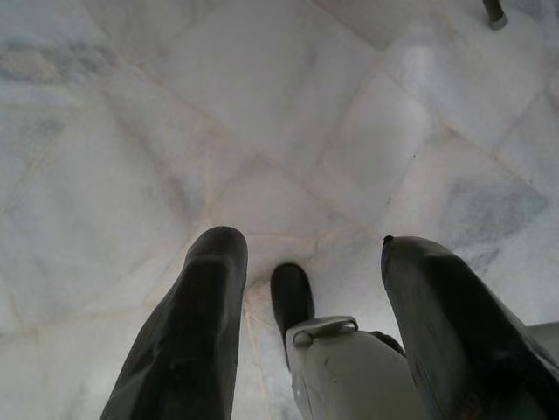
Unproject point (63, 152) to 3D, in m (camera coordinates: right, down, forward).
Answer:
(-0.408, -0.107, 0.651)

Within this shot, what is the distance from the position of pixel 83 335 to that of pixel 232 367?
2.268 feet

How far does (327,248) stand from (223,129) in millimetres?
293

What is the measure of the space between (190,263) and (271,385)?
63.1 cm

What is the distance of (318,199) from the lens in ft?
2.135

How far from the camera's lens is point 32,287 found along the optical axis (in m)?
0.637

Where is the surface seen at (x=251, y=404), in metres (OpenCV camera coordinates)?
(-0.053, 0.349, 0.625)

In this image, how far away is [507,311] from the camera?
7.0 centimetres

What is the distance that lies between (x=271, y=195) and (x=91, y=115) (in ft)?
1.214

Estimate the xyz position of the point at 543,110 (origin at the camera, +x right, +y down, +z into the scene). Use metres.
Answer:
(0.511, -0.193, 0.677)

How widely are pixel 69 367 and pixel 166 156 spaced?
16.59 inches

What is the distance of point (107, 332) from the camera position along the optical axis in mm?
634

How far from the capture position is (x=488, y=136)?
67.0 cm

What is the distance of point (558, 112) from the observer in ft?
2.222

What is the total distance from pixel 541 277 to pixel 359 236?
358 millimetres

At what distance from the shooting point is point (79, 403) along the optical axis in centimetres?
62.7

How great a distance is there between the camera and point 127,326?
63.5 centimetres

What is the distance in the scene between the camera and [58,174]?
64.9cm
